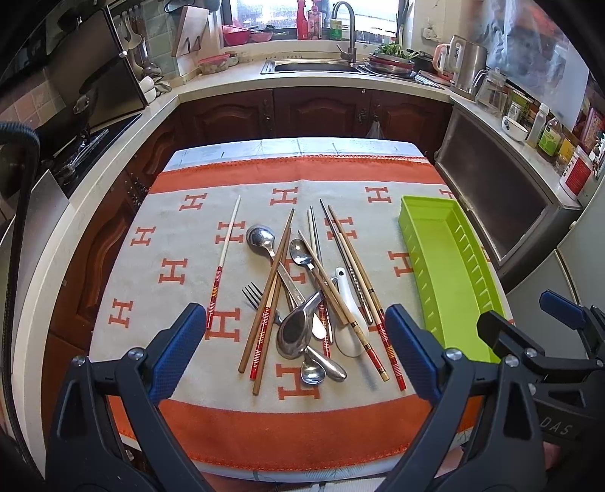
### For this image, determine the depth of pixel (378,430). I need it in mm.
193 millimetres or so.

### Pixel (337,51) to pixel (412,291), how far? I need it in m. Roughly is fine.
It's about 1.50 metres.

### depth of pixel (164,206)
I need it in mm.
Estimated at 439 millimetres.

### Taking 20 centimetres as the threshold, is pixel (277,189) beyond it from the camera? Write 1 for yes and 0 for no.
1

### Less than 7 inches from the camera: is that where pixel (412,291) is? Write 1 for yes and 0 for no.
0

